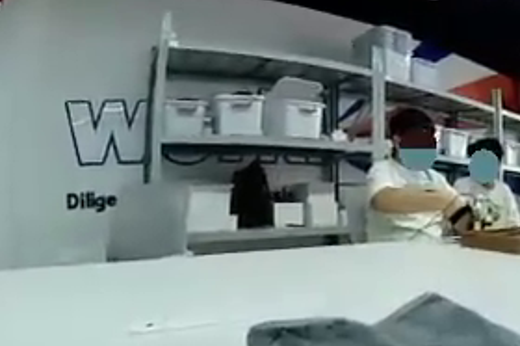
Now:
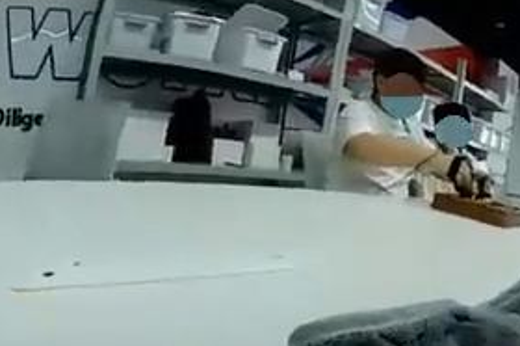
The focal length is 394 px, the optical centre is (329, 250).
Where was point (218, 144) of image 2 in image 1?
[278, 207]
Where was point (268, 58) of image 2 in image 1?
[310, 124]
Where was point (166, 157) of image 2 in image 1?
[231, 225]
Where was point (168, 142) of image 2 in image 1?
[232, 211]
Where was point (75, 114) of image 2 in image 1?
[143, 197]
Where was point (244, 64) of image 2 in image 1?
[289, 133]
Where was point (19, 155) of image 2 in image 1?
[98, 235]
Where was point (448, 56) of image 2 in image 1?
[481, 89]
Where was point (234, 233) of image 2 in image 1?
[271, 291]
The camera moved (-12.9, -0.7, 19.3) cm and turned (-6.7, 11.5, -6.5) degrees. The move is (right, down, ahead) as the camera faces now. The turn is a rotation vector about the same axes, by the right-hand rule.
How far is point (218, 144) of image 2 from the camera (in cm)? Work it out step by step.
In image 1: (278, 207)
Lens distortion: too large to triangulate
Depth by eye ≈ 238.5 cm
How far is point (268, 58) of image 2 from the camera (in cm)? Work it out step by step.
In image 1: (310, 124)
Lens distortion: too large to triangulate
Depth by eye ≈ 205.1 cm
